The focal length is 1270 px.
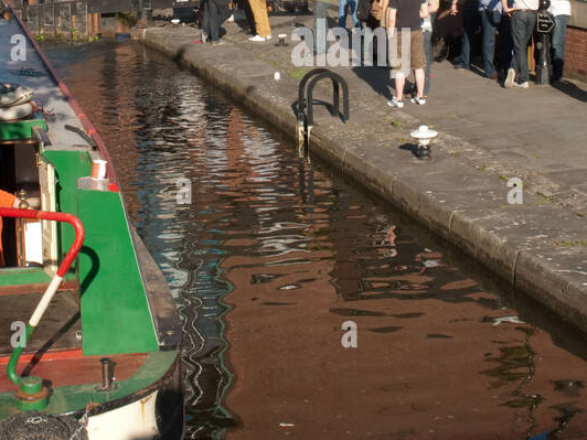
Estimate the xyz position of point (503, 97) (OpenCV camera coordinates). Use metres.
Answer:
(2.75, -1.60, 16.50)

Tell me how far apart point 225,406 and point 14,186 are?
8.09 feet

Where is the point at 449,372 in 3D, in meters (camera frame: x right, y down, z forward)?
(1.07, 1.04, 8.85)

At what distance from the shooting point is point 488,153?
13.3 metres

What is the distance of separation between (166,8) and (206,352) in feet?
59.5

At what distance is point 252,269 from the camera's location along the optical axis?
11.2m

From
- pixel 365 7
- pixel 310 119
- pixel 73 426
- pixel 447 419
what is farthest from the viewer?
pixel 365 7

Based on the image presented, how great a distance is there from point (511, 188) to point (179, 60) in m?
12.2

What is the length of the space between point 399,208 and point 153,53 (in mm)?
12922

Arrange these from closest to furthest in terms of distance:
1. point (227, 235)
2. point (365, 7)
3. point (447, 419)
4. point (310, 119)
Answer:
point (447, 419), point (227, 235), point (310, 119), point (365, 7)

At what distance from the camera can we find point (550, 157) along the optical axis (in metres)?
13.1

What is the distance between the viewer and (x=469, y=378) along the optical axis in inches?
344

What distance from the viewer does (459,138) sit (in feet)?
46.4

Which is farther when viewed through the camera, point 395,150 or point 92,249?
point 395,150

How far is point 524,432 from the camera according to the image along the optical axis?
790 cm

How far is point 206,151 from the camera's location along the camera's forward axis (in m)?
15.8

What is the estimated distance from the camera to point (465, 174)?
12.6m

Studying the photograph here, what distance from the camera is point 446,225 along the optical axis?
37.5 feet

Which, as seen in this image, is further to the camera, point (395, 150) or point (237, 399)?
point (395, 150)

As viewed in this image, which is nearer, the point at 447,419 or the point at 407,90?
the point at 447,419

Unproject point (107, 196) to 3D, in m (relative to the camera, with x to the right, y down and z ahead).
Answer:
(-1.10, -0.14, 7.64)

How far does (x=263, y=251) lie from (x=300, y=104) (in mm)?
4110

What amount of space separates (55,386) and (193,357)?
2228 millimetres
